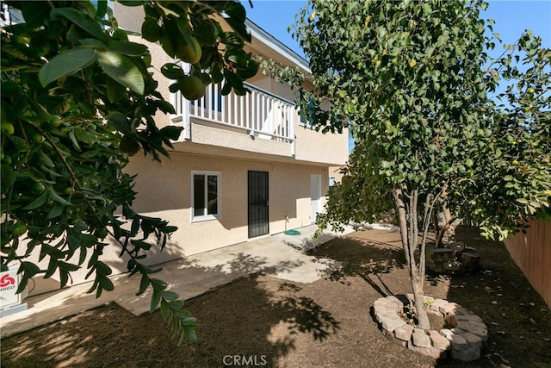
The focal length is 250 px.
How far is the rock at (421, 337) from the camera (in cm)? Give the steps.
Edges: (411, 338), (430, 338)
True size ≈ 24.9 cm
Size in pixels = 430 - 411 = 19 px
Distance = focal length × true size / size in pixels = 250 × 24.9 / 19 = 327.6 cm
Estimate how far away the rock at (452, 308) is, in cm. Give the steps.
Edges: (437, 304), (464, 311)
True size ≈ 44.9 cm
Size in pixels = √((464 - 437)² + (311 - 304)²) = 28 px
Distance = focal length × true size / size in pixels = 250 × 44.9 / 28 = 400.9 cm
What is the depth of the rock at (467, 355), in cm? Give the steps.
Edges: (450, 355), (480, 352)
True size ≈ 38.0 cm
Size in pixels = √((480 - 450)² + (355 - 352)²) = 30 px
Distance = focal length × true size / size in pixels = 250 × 38.0 / 30 = 316.7 cm
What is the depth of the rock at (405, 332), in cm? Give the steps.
Edges: (394, 332), (412, 332)
True size ≈ 25.5 cm
Size in pixels = 412 - 394 = 18 px
Distance = focal length × true size / size in pixels = 250 × 25.5 / 18 = 354.2 cm
